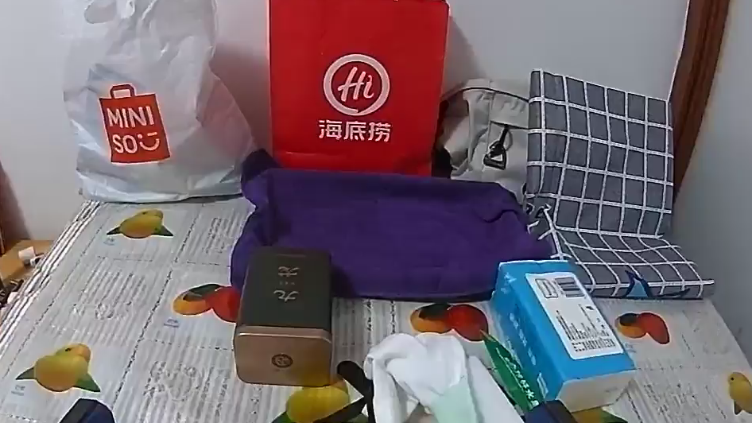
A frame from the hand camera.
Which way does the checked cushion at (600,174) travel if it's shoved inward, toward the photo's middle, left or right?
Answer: left
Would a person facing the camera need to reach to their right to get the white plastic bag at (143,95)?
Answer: yes
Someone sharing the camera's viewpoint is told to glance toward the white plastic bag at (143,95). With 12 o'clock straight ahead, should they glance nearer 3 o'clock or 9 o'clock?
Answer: 9 o'clock
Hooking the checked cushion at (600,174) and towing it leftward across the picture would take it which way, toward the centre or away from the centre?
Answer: toward the centre
